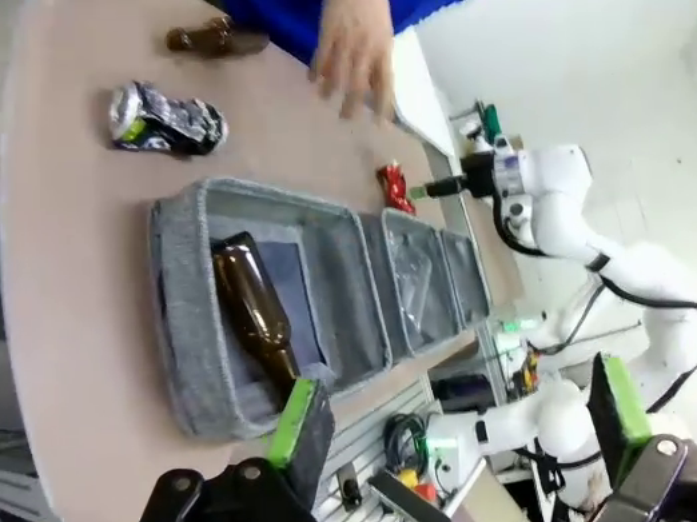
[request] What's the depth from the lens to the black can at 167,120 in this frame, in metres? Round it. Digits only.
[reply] 0.43
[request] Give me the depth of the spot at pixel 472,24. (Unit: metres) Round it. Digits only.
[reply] 2.69
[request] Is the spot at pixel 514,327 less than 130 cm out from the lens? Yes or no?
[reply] no
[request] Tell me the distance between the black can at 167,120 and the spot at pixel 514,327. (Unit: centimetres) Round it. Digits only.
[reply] 224
